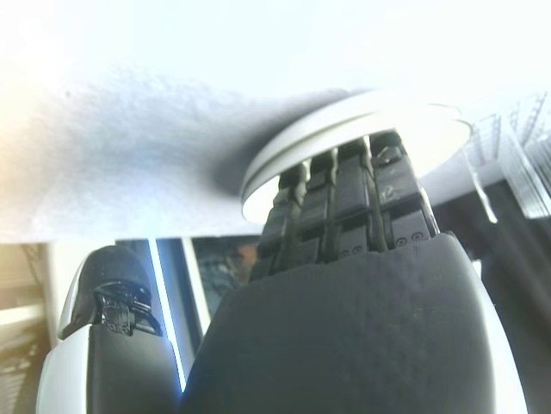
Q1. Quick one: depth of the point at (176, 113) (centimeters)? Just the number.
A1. 16.3

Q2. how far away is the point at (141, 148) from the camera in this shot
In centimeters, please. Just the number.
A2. 18.1

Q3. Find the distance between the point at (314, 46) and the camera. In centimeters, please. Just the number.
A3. 15.1

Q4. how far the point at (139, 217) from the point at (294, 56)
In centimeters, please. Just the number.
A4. 20.9

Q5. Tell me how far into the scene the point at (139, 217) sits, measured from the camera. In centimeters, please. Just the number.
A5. 27.2

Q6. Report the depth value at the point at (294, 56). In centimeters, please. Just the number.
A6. 15.3

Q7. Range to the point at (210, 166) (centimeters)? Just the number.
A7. 22.8

